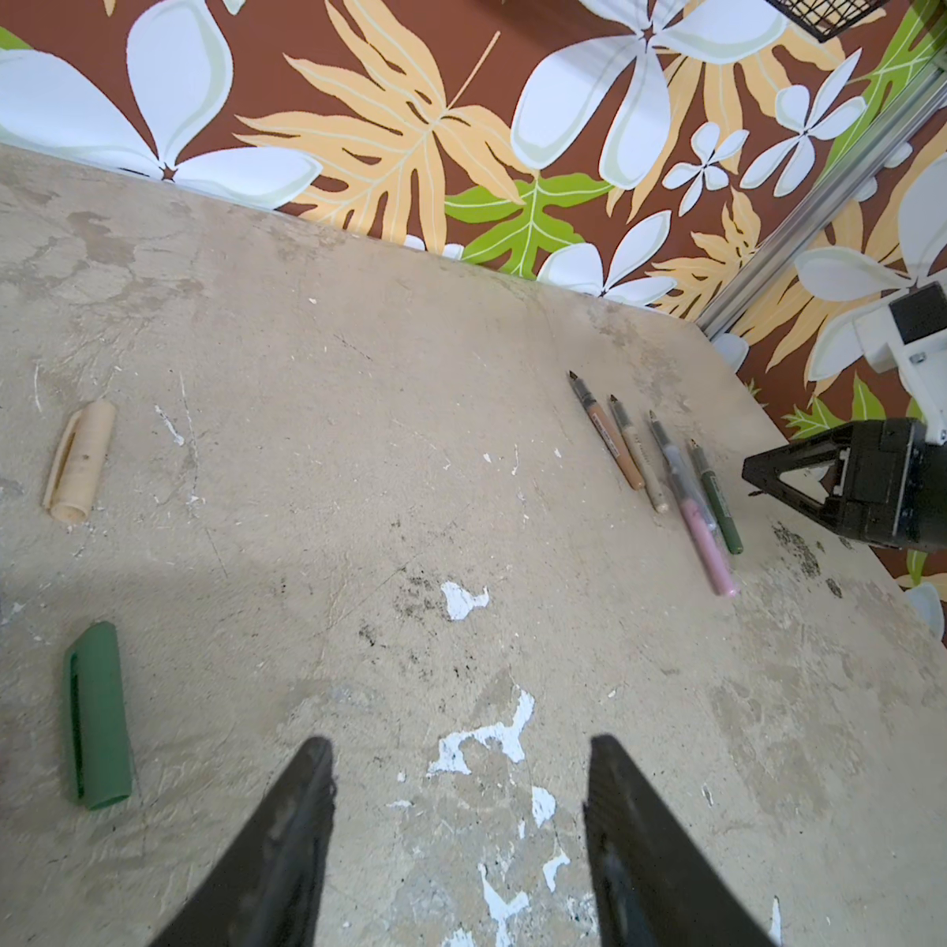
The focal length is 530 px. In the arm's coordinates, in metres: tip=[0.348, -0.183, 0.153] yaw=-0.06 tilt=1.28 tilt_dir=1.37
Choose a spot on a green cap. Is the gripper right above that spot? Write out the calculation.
Green cap: at (98, 754)
Going straight down, the gripper lands at: (275, 903)
Error right in the picture ≈ -0.068 m
Error up in the picture ≈ 0.032 m
Picture right, in the arm's axes = (cos(yaw), sin(yaw)) = (cos(-0.06), sin(-0.06)) = (0.998, -0.060)
Picture up, in the arm's axes = (-sin(yaw), cos(yaw)) = (0.060, 0.998)
Move = error right × picture right + error up × picture up = -0.068 × (0.998, -0.060) + 0.032 × (0.060, 0.998) = (-0.066, 0.036) m
Goal = tip + move = (0.348, -0.183) + (-0.066, 0.036) = (0.282, -0.147) m
Distance to move = √((-0.066)² + 0.036²) = 0.075 m
Lined up (within 0.02 m)? 0.075 ≥ 0.02, so no
